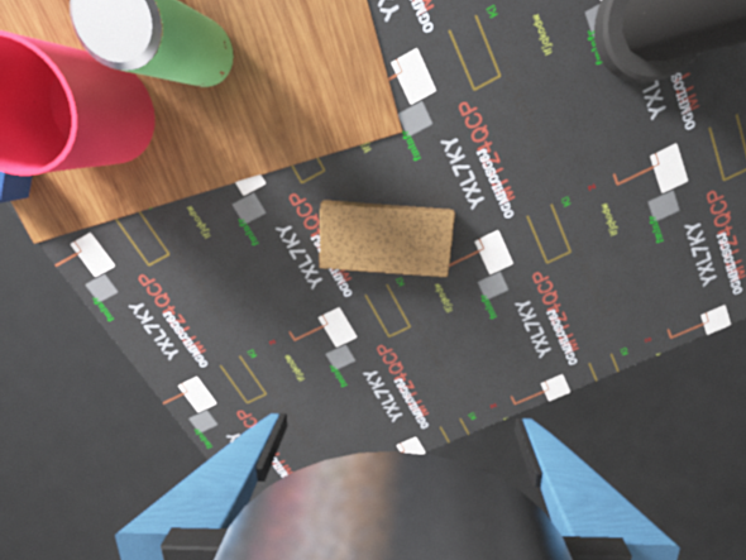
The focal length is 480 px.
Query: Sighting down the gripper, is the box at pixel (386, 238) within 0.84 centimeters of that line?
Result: No
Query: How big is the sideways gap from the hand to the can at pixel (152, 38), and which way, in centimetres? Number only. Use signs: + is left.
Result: 15.0
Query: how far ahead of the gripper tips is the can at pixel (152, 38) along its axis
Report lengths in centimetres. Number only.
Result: 17.8
